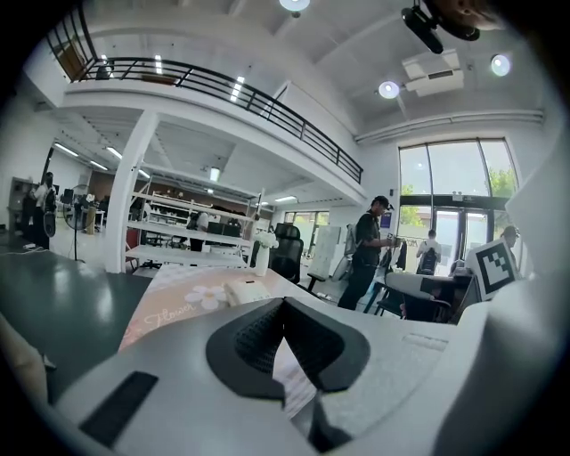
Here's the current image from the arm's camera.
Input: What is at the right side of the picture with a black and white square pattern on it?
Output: It is a white panel with a printed black and white square marker.
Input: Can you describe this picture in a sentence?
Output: A fisheye view past a gripper's dark jaws shows a table in a bright, high-ceilinged workspace with people, shelves, chairs and a railed upper level.
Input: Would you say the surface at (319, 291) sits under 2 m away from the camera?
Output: no
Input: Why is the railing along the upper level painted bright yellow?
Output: The railing isn't bright yellow; it is dark, close to black.
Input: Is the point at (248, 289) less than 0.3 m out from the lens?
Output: no
